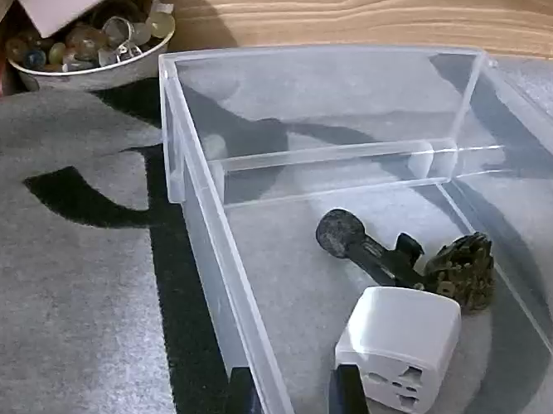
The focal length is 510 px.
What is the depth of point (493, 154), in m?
0.241
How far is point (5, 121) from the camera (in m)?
0.233
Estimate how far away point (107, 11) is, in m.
0.274
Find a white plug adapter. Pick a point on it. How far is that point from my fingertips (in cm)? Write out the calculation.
Where the fingertips would meet: pixel (295, 389), depth ≈ 13.1 cm
White plug adapter: pixel (400, 348), depth ≈ 15.8 cm
Forward = object depth − fingertip depth = 15.8 − 13.1 = 2.7 cm
Right of the fingertips ≈ 3.3 cm
Down from the fingertips ≈ -0.6 cm
Straight-line distance = √(forward² + right² + down²) = √(2.7² + 3.3² + (-0.6)²) = 4.3 cm
